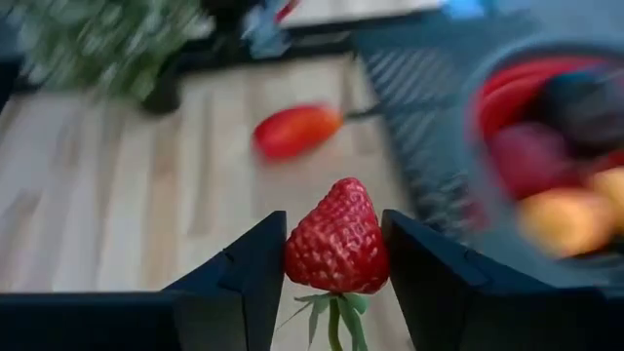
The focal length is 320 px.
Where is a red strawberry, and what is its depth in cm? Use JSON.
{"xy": [336, 254], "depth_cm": 8.8}
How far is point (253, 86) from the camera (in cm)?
49.4
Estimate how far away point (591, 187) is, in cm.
15.9
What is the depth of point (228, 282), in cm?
6.1
